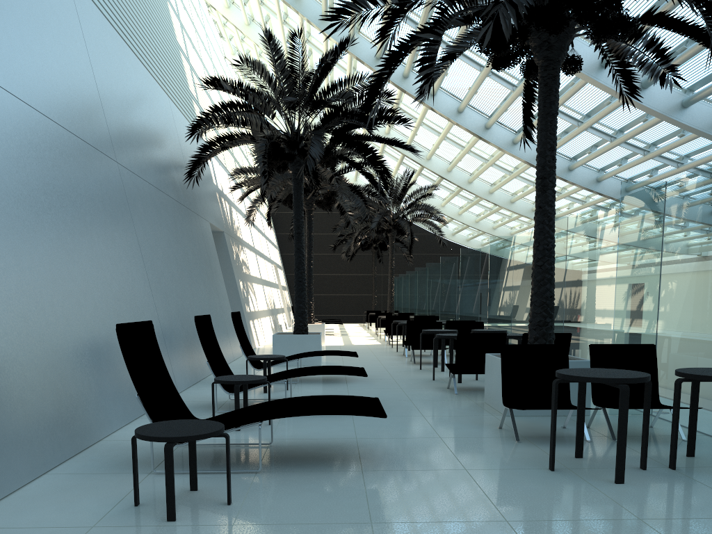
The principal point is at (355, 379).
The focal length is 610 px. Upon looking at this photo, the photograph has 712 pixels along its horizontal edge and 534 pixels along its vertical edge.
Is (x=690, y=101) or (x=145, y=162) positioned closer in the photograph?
(x=145, y=162)

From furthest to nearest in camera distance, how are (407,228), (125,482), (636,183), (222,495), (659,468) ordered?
(407,228), (636,183), (659,468), (125,482), (222,495)

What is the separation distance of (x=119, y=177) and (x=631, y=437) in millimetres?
7152

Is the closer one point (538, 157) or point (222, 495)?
point (222, 495)

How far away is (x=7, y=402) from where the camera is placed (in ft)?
14.4

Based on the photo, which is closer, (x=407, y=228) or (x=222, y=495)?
(x=222, y=495)

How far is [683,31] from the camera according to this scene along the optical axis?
23.4ft

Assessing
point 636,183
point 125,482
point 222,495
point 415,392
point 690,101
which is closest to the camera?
point 222,495

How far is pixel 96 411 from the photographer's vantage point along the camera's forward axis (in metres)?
5.83

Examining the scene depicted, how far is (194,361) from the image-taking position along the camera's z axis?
10.1m

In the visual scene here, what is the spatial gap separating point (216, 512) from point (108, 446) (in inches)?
88.7

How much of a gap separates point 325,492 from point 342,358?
33.4ft

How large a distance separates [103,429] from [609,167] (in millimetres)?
17394

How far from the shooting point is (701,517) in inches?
147

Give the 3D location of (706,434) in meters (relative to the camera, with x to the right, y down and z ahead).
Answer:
(3.49, 0.55, 6.04)

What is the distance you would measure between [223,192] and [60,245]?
13.0m

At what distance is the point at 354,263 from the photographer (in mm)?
37170

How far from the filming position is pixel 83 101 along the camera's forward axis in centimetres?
749

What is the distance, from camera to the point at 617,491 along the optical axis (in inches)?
167

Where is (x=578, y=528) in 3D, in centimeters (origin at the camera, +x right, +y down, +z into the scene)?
(131, 87, 355)

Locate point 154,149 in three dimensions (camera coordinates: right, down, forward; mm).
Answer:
(-3528, -4030, 10624)

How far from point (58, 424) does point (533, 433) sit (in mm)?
4398

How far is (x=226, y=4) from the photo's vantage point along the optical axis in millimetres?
22991
